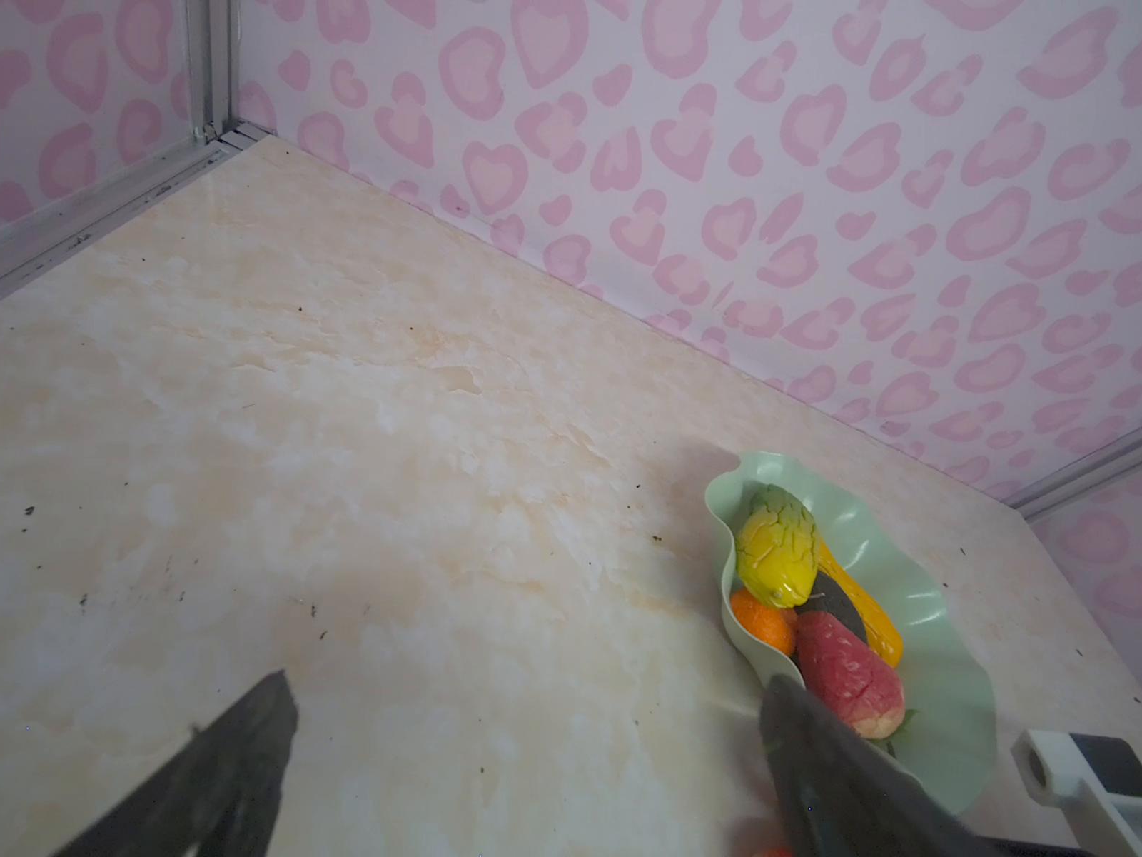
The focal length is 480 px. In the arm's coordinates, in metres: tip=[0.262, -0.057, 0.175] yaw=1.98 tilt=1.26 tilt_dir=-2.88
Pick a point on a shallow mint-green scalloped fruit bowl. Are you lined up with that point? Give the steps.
Shallow mint-green scalloped fruit bowl: at (947, 742)
Spot straight below the gripper: (358, 824)
Error right in the picture ≈ 0.351 m
Error up in the picture ≈ 0.045 m
Picture right, in the arm's axes = (cos(yaw), sin(yaw)) = (cos(1.98), sin(1.98)) = (-0.398, 0.917)
Picture up, in the arm's axes = (-sin(yaw), cos(yaw)) = (-0.917, -0.398)
Move = error right × picture right + error up × picture up = 0.351 × (-0.398, 0.917) + 0.045 × (-0.917, -0.398) = (-0.181, 0.304) m
New position = tip + move = (0.262, -0.057) + (-0.181, 0.304) = (0.081, 0.247) m
Length of the move = √((-0.181)² + 0.304²) = 0.354 m
Lined up (within 0.02 m)? 0.354 ≥ 0.02, so no
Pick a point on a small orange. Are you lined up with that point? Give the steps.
Small orange: at (761, 620)
Spot straight below the gripper: (358, 824)
Error right in the picture ≈ 0.229 m
Error up in the picture ≈ 0.102 m
Picture right, in the arm's axes = (cos(yaw), sin(yaw)) = (cos(1.98), sin(1.98)) = (-0.398, 0.917)
Picture up, in the arm's axes = (-sin(yaw), cos(yaw)) = (-0.917, -0.398)
Move = error right × picture right + error up × picture up = 0.229 × (-0.398, 0.917) + 0.102 × (-0.917, -0.398) = (-0.185, 0.169) m
New position = tip + move = (0.262, -0.057) + (-0.185, 0.169) = (0.077, 0.112) m
Length of the move = √((-0.185)² + 0.169²) = 0.251 m
Lined up (within 0.02 m)? 0.251 ≥ 0.02, so no
